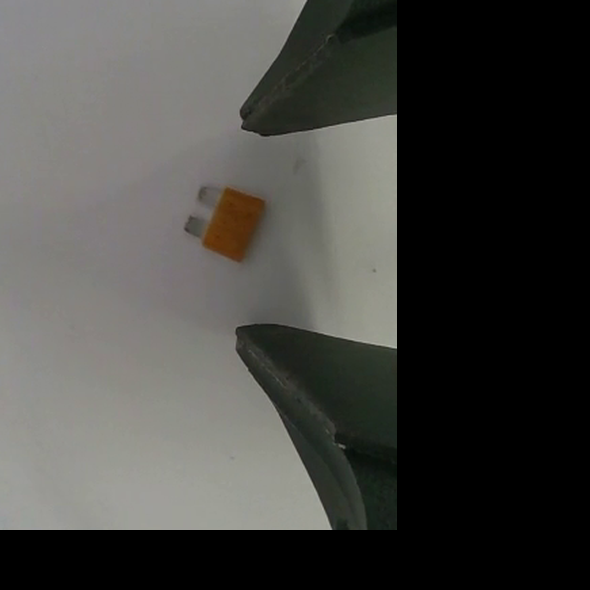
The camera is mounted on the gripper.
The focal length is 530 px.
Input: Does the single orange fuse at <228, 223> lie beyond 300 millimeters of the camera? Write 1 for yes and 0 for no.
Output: 0
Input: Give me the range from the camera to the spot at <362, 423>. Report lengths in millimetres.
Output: 80 millimeters
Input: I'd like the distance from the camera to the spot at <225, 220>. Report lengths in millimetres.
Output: 152 millimeters
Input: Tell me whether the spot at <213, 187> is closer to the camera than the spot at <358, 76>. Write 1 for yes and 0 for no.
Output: 0
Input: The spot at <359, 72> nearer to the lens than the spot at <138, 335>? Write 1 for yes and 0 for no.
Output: 1
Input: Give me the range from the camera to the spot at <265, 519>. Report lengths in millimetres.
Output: 155 millimeters
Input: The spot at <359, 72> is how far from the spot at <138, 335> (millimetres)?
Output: 93 millimeters
